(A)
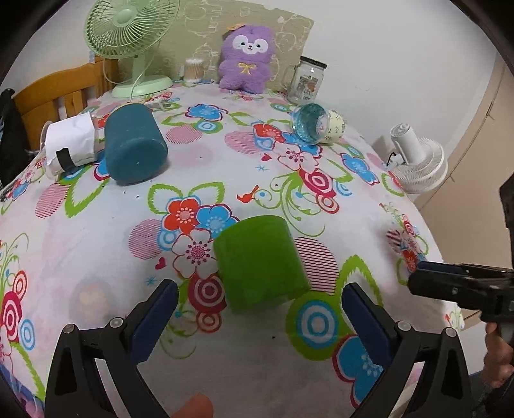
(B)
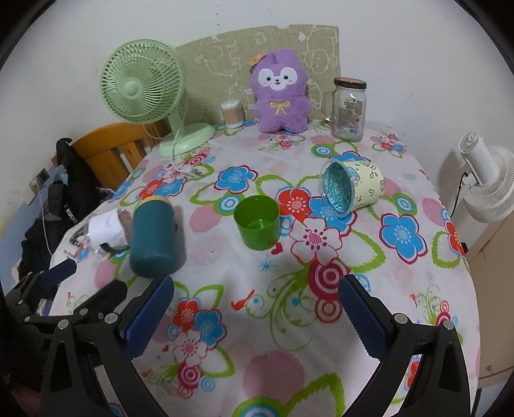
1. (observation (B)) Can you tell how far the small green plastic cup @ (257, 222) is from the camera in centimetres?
26.0 centimeters.
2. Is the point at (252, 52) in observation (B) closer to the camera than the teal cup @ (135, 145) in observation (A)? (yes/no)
No.
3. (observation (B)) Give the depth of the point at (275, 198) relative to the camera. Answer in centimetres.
29.7 centimeters.
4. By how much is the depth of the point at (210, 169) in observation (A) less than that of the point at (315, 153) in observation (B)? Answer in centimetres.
16.4 centimeters.
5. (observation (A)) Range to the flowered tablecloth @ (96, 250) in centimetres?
12.0 centimeters.
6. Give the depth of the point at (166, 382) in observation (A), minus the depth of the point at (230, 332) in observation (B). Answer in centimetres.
-9.6 centimeters.
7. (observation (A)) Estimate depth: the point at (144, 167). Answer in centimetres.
16.2 centimeters.
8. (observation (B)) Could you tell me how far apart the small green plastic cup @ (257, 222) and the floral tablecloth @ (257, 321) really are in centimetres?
12.7 centimeters.
